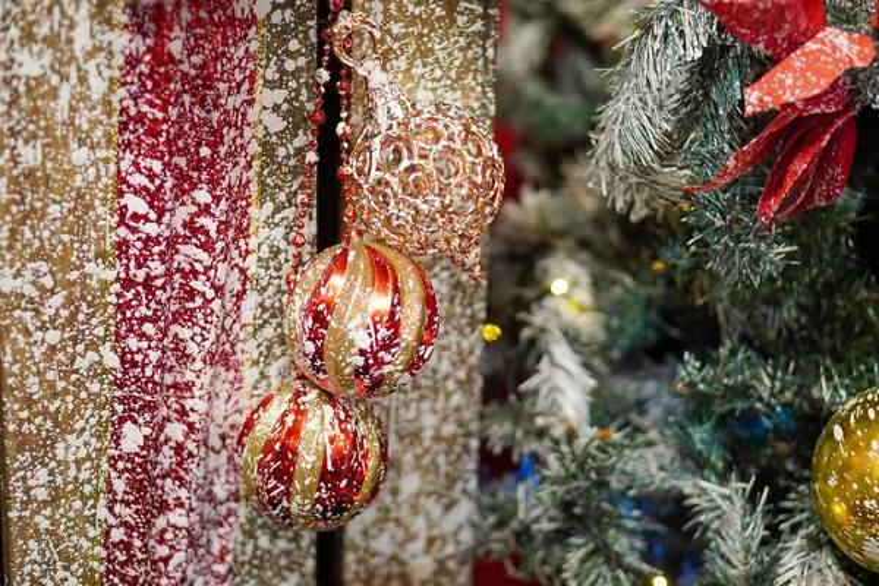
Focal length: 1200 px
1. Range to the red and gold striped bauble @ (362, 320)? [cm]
60.4
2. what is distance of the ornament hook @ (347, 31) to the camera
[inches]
25.3
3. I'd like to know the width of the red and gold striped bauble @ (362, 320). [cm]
7.9
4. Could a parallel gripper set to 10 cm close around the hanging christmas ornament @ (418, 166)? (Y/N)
Y
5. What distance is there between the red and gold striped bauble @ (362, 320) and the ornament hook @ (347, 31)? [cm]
15.8
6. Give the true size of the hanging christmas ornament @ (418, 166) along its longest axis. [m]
0.151
